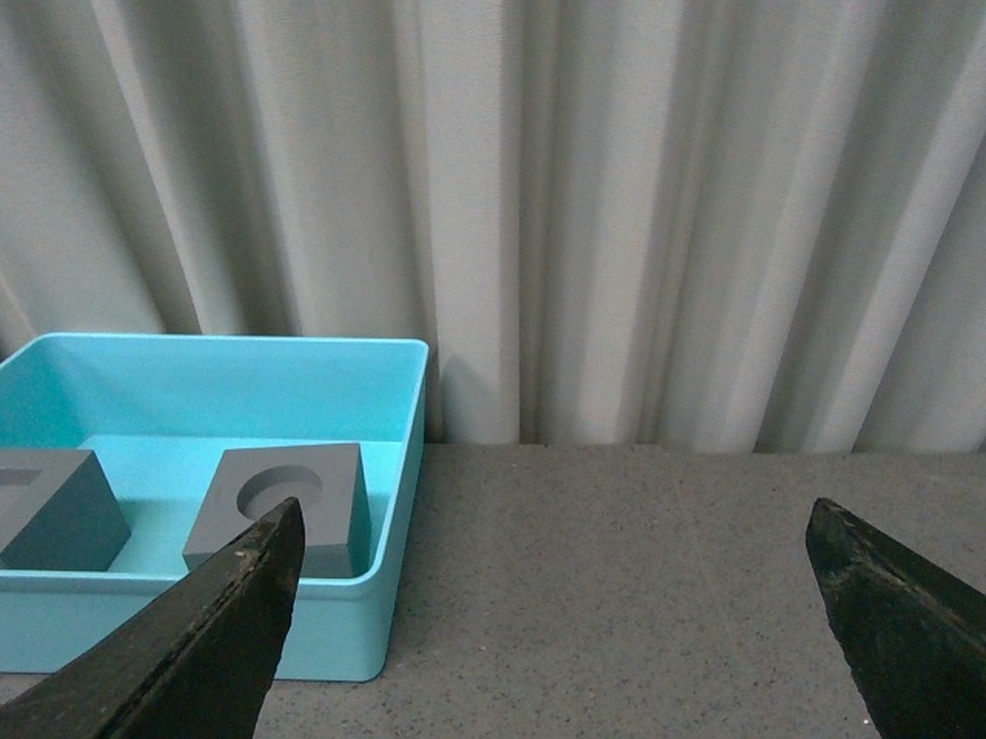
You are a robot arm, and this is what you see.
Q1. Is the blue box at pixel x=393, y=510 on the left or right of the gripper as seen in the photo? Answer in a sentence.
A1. To bring the tool in line with the blue box at pixel x=393, y=510, nudge it left.

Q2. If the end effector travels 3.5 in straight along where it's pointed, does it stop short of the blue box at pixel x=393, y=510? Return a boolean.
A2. true

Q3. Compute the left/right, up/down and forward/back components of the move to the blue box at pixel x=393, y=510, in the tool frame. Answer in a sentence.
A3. Using the gripper's own axes, the move from the fingertips to the blue box at pixel x=393, y=510 is 2.6 in left, 6.6 in down and 7.3 in forward.

